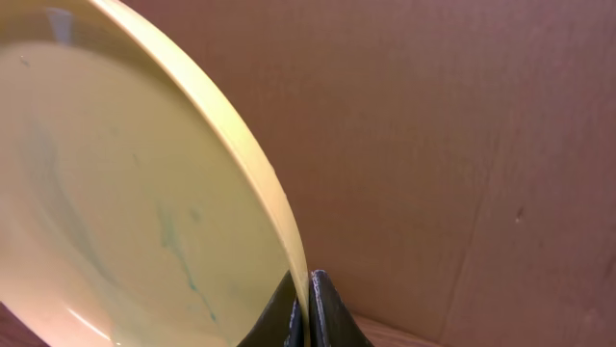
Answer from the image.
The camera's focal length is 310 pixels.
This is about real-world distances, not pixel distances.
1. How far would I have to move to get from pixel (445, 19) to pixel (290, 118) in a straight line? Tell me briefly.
Close to 23.1 cm.
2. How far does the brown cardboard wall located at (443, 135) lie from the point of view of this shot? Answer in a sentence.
It's about 37.9 cm away.
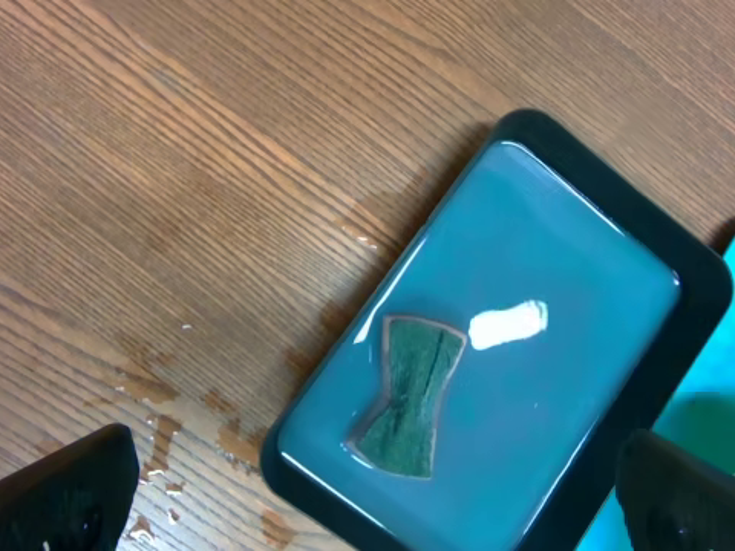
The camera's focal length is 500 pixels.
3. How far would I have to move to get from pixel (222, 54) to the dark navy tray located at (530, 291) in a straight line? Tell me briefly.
Close to 25.2 cm.
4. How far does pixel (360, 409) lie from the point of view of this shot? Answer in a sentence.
It's about 31.0 cm away.
